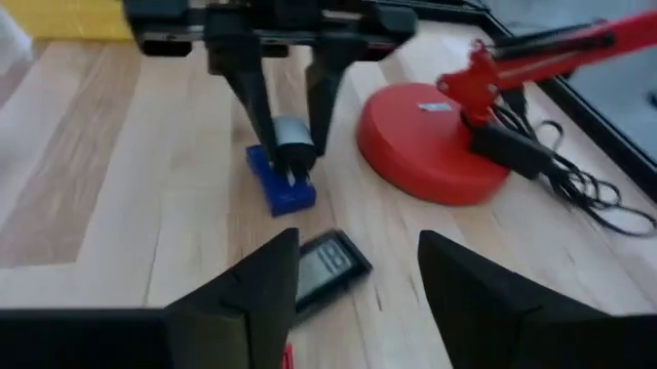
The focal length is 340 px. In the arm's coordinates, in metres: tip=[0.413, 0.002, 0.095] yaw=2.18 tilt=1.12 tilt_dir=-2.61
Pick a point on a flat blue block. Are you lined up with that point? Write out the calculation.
Flat blue block: at (279, 187)
Going straight down, the gripper lands at: (318, 351)
Error right in the image ≈ -0.033 m
Error up in the image ≈ 0.103 m
Image right, in the arm's axes = (cos(yaw), sin(yaw)) = (cos(2.18), sin(2.18)) = (-0.572, 0.820)
Image up, in the arm's axes = (-sin(yaw), cos(yaw)) = (-0.820, -0.572)
Move = error right * image right + error up * image up = -0.033 * (-0.572, 0.820) + 0.103 * (-0.820, -0.572) = (-0.066, -0.086) m
Goal = tip + move = (0.413, 0.002) + (-0.066, -0.086) = (0.347, -0.084) m
Distance to move = sqrt((-0.066)^2 + (-0.086)^2) = 0.108 m
Lined up (within 0.02 m)? 0.108 >= 0.02, so no
